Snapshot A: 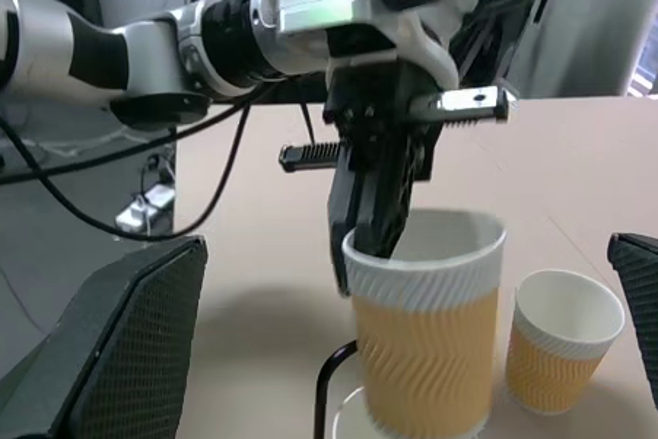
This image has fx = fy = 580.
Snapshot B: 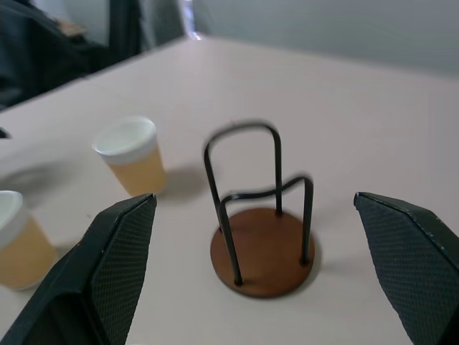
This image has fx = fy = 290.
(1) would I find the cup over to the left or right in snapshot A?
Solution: Right.
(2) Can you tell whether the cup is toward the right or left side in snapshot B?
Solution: Left.
